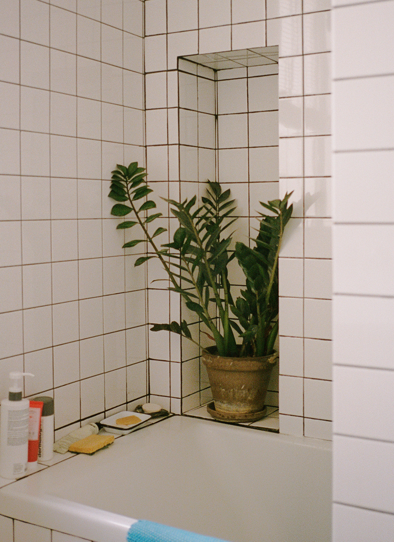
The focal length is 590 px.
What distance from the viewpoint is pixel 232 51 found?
2.11 m

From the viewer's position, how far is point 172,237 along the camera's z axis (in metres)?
2.24

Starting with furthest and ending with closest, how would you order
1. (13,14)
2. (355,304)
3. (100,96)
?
(100,96) → (13,14) → (355,304)

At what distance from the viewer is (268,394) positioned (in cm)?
242

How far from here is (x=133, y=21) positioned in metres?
2.20

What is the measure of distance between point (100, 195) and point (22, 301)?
49 cm

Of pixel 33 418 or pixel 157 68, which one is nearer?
pixel 33 418

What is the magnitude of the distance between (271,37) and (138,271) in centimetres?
97

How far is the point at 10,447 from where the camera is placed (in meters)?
1.63

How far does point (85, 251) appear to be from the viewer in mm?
2018

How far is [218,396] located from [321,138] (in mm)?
989

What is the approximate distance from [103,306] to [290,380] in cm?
72

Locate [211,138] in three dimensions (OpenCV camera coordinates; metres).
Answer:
(0.06, -0.55, 2.44)

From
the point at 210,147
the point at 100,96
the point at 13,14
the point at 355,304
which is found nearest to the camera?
the point at 355,304

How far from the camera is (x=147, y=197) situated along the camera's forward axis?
2277 mm

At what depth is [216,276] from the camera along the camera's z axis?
231 cm

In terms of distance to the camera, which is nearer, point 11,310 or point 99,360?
point 11,310

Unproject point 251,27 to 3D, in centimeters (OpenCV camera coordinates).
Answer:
(19, -85, 205)

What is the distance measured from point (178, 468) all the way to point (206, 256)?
2.38 ft

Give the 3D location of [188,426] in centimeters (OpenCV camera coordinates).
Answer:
(-3, 57, 215)

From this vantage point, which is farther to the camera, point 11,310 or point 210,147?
point 210,147

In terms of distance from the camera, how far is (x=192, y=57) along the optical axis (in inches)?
87.0

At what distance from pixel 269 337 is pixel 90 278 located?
68 cm
